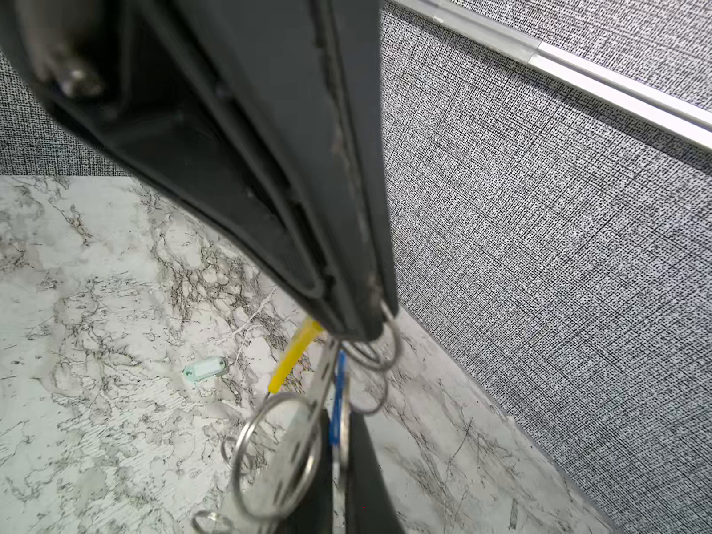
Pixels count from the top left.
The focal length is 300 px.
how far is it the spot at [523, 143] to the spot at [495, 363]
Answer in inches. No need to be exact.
15
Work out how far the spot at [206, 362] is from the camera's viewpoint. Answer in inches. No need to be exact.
15
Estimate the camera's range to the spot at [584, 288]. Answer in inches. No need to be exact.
20
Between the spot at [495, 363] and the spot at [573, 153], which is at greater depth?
spot at [495, 363]
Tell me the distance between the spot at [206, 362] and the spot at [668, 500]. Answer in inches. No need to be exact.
28
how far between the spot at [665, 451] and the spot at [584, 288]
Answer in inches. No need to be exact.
10
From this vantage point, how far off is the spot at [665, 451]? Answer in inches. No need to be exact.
19
